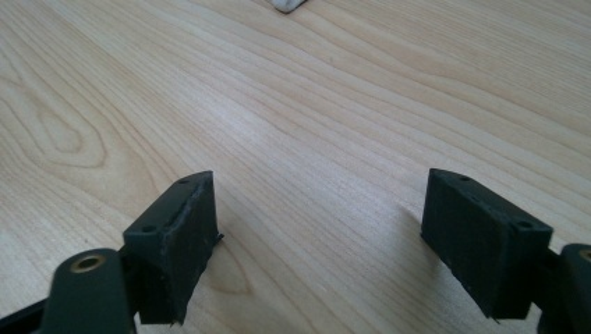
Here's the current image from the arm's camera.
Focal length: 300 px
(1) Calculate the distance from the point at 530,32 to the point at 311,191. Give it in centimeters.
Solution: About 14.9cm
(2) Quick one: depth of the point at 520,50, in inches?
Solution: About 5.9in
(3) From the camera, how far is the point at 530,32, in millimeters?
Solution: About 157mm
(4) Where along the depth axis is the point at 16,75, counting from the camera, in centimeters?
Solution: About 14.1cm
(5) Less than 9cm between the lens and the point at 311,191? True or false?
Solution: False
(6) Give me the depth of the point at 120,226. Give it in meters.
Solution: About 0.106m
